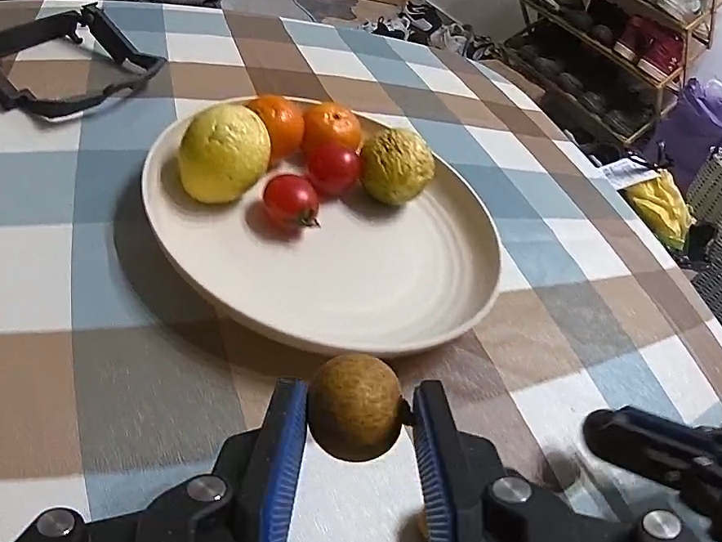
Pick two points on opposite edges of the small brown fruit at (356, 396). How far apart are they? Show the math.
Physical size ≈ 2.8 cm
Edge pixels: (356, 353), (356, 462)
Size in pixels = 462 - 353 = 109 px
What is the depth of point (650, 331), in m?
0.322
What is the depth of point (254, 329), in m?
0.195
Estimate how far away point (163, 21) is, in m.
0.416
